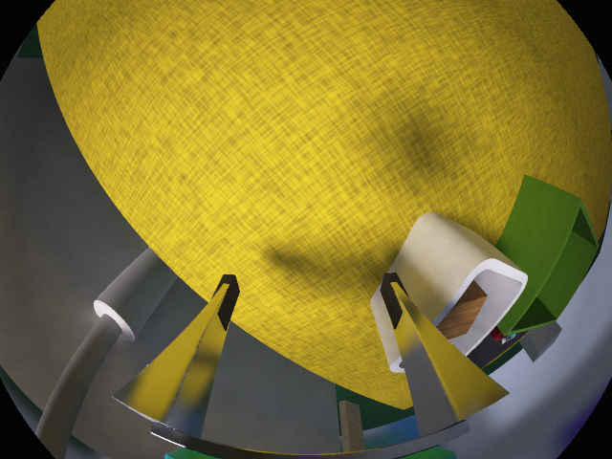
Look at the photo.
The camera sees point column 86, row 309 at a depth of 190 mm.
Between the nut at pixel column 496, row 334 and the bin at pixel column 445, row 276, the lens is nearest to the bin.
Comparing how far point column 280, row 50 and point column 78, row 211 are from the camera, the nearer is point column 280, row 50.
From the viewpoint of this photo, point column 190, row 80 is 111 mm away.
